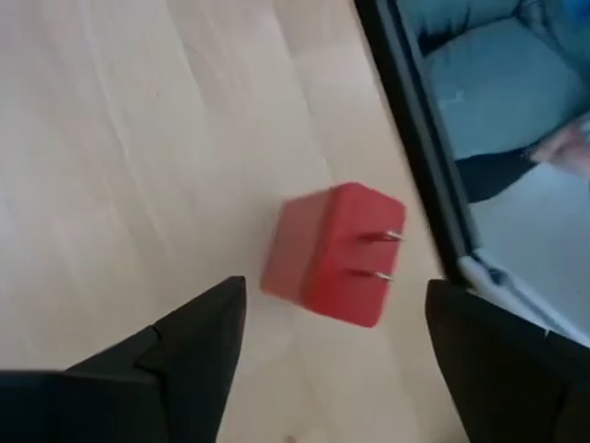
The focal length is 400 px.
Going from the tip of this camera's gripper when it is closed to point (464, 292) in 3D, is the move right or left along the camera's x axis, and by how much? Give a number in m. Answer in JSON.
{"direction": "right", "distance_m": 0.030}

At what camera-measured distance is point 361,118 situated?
0.202m

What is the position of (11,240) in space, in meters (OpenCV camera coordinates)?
(-0.099, 0.007, 0.139)

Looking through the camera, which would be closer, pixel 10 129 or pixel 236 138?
pixel 10 129

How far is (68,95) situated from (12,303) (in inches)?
3.06

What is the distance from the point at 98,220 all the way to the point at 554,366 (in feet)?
0.484

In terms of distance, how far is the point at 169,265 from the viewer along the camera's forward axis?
160 mm

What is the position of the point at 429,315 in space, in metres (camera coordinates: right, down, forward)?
(0.035, 0.025, 0.104)

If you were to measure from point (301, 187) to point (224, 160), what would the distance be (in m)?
0.038

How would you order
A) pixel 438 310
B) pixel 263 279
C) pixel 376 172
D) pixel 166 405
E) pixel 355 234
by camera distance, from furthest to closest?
pixel 376 172
pixel 263 279
pixel 355 234
pixel 438 310
pixel 166 405

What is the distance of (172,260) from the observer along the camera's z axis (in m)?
0.160

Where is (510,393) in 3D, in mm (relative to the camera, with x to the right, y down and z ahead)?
(38, 30, 69)

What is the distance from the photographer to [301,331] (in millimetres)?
181

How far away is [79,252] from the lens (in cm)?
14.7

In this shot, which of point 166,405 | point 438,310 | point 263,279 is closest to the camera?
point 166,405

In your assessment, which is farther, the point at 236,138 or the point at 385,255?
the point at 236,138

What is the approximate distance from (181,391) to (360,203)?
85 millimetres

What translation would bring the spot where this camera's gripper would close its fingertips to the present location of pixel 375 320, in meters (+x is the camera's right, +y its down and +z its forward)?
(0.016, 0.013, 0.024)

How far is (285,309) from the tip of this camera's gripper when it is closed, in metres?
0.073

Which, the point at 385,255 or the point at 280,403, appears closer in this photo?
the point at 385,255

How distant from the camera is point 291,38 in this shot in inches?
7.42

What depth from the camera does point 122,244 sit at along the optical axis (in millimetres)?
153

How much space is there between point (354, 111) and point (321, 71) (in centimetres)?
2.5

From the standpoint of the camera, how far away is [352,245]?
0.128m

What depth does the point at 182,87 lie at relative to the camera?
166mm

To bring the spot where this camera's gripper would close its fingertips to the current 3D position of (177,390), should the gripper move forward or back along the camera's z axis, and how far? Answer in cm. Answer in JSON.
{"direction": "back", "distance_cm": 4.7}

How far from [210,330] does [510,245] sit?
222 millimetres
